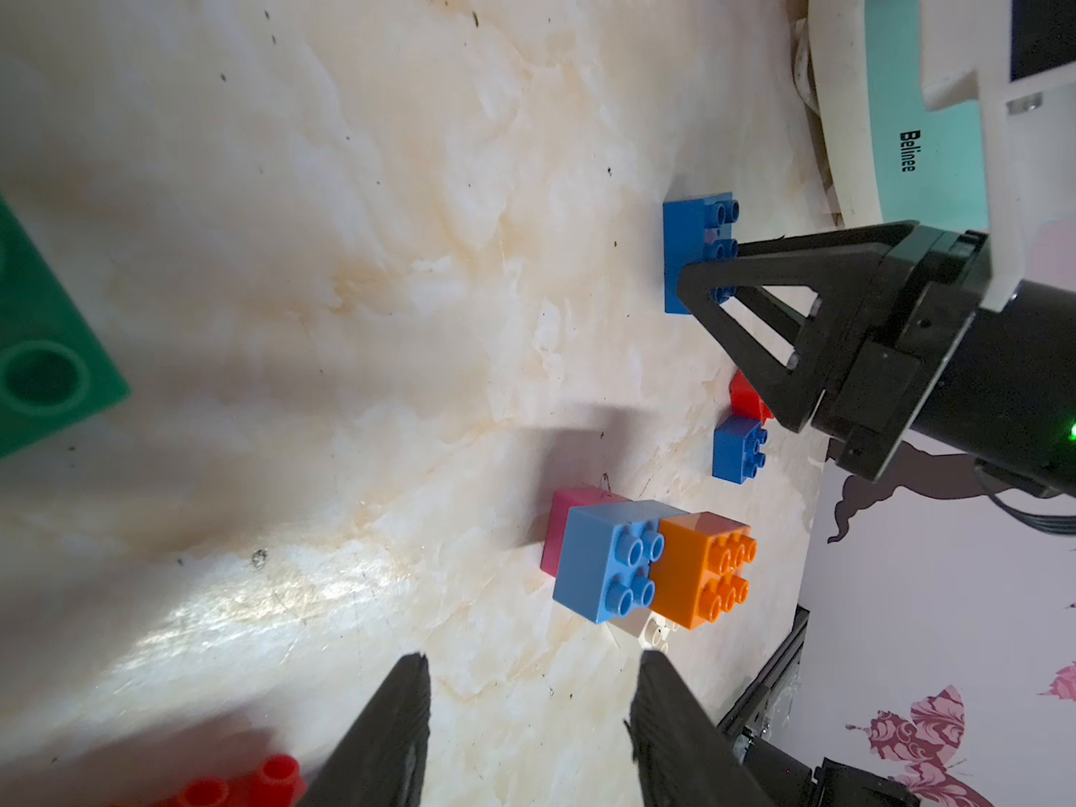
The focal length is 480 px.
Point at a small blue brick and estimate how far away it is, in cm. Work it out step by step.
Pixel: (739, 439)
Endpoints: (736, 482), (742, 417)
Span in the image = √((742 - 736)² + (482 - 417)²) = 65 px
True span ≈ 4.0 cm
Distance from the camera = focal length × true span / span in the image = 480 × 4.0 / 65 = 29.5 cm
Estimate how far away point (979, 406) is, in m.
0.156
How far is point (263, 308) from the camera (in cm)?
10.0
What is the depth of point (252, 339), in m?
0.100
